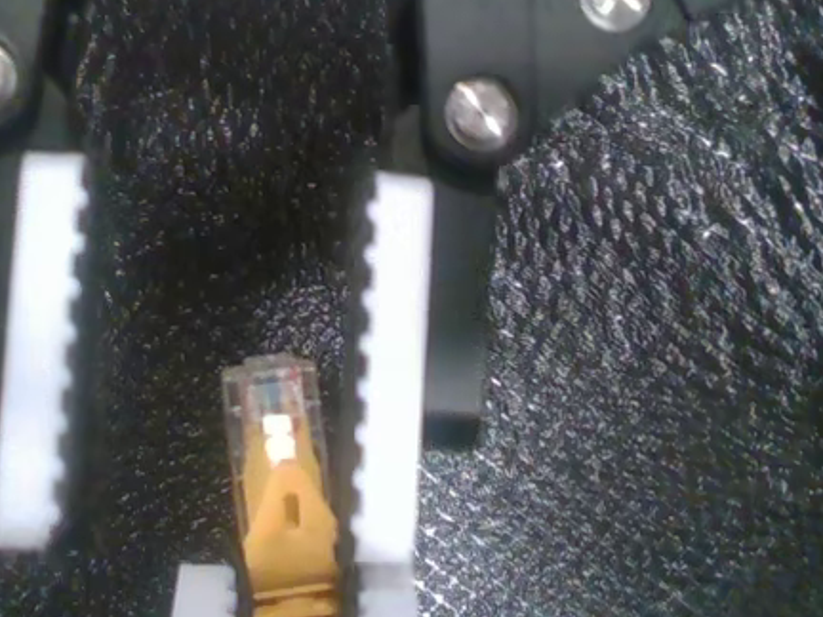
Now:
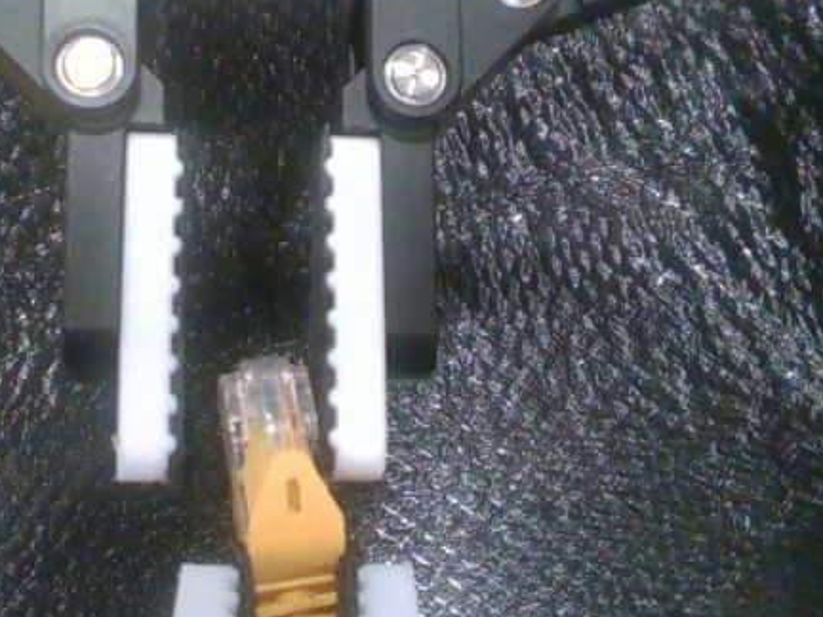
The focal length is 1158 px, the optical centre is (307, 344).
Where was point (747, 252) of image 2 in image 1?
[799, 207]
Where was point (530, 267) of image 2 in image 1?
[570, 217]
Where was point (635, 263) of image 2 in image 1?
[680, 216]
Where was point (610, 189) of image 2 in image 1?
[658, 136]
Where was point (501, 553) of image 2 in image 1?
[528, 511]
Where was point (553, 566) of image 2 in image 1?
[581, 526]
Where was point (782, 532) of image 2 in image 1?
[819, 498]
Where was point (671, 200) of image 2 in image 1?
[722, 150]
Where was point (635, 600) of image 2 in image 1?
[664, 563]
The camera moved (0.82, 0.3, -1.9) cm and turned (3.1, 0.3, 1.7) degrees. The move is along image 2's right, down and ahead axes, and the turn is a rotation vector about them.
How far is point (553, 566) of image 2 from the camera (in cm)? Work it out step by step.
In image 1: (581, 526)
Lens distortion: small
With the camera's turn undone = (581, 526) rotated by (-3.1, -0.3, -1.7) degrees = (584, 582)
Disparity in x = 584 − 553 = 31 px
Pixels from centre = 584 − 307 = 277 px
Depth = (focal length × move right − pixels from centre × move ahead) / disparity = (1158 × 0.82 − 277 × (-1.9)) / 31 = (949.56 − (-526.3)) / 31 = 1475.86 / 31 = 47.6 cm
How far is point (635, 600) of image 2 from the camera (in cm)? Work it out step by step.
In image 1: (664, 563)
Lens distortion: small
With the camera's turn undone = (664, 563) rotated by (-3.1, -0.3, -1.7) degrees = (669, 617)
Disparity in x = 669 − 635 = 34 px
Pixels from centre = 669 − 307 = 362 px
Depth = (focal length × move right − pixels from centre × move ahead) / disparity = (1158 × 0.82 − 362 × (-1.9)) / 34 = (949.56 − (-687.8)) / 34 = 1637.36 / 34 = 48.2 cm
